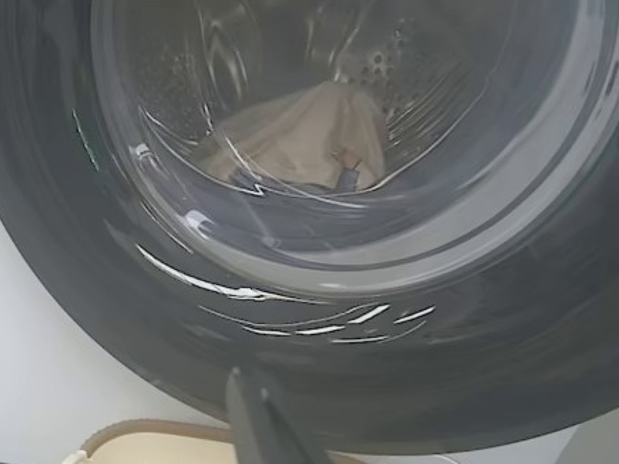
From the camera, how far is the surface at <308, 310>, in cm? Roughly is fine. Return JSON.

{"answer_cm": 49}

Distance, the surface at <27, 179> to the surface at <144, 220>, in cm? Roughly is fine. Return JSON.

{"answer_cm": 9}

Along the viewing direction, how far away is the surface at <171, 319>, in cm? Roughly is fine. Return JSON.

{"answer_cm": 48}

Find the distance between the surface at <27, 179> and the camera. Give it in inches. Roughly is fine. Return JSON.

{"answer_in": 17}

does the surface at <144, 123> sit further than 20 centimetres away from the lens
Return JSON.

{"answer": true}

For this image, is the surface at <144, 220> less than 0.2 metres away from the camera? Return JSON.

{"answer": false}

